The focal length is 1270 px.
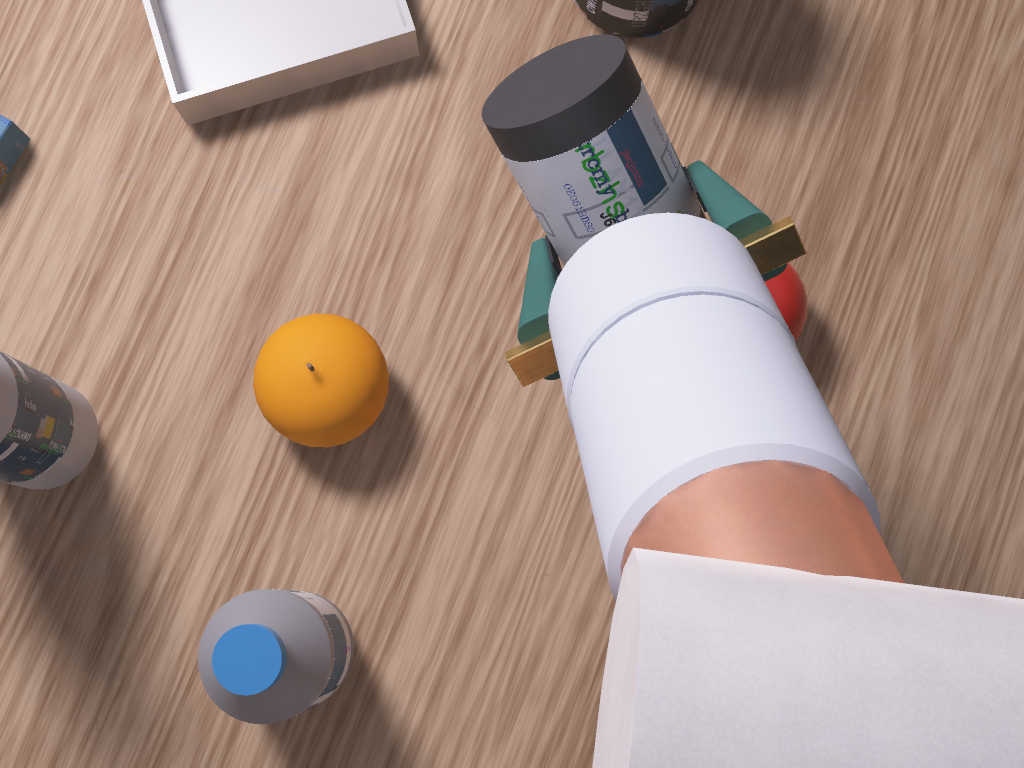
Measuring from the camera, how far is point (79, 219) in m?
0.716

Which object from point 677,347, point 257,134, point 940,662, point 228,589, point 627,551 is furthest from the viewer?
point 257,134

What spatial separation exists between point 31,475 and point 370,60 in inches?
11.48

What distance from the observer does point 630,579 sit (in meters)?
0.283

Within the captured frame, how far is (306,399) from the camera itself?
2.085ft

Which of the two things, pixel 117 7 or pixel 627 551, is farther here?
pixel 117 7

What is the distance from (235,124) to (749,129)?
29.4cm

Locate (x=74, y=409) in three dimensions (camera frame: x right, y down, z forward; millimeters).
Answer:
(-227, 13, 661)

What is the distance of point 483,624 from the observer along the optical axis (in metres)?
0.678

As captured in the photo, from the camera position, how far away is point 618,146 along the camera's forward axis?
1.513ft

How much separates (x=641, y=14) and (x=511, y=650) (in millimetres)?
353

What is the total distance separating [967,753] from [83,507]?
0.550 m

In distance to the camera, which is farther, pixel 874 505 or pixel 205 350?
pixel 205 350

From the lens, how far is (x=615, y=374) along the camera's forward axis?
0.365 meters

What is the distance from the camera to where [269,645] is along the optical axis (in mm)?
548

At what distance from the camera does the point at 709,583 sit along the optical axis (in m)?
0.264

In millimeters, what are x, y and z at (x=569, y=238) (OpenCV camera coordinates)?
(22, -56, 486)
